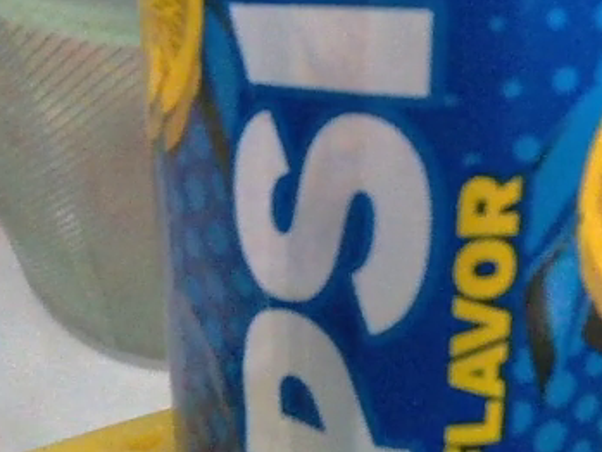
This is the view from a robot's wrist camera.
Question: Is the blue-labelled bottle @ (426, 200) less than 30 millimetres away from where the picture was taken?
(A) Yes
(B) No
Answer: (B)

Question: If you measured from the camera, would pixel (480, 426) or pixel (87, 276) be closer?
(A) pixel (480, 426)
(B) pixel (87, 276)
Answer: (A)

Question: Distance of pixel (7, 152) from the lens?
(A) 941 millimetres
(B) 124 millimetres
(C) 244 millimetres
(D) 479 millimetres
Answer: (C)

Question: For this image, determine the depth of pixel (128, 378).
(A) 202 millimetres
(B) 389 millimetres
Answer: (B)

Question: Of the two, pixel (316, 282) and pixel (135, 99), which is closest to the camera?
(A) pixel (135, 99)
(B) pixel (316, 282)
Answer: (B)

